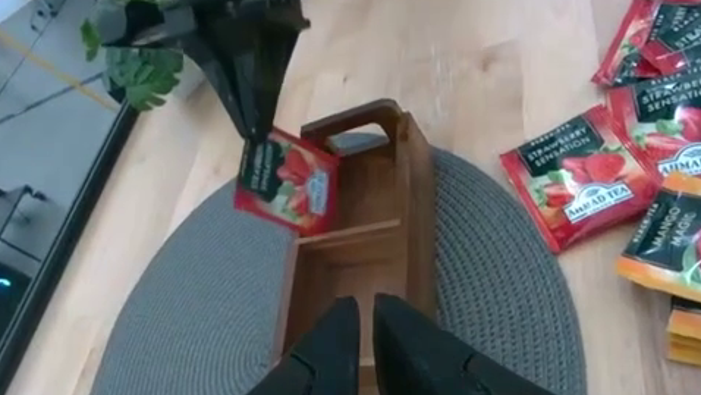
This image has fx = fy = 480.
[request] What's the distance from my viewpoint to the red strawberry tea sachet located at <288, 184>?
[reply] about 29.9 centimeters
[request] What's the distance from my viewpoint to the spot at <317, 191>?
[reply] about 31.4 centimeters
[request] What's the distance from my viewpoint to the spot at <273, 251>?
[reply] about 36.4 centimeters
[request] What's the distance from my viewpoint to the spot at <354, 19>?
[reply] about 49.2 centimeters
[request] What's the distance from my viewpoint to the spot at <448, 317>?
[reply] about 26.9 centimeters
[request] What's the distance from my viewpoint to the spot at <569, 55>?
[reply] about 33.5 centimeters
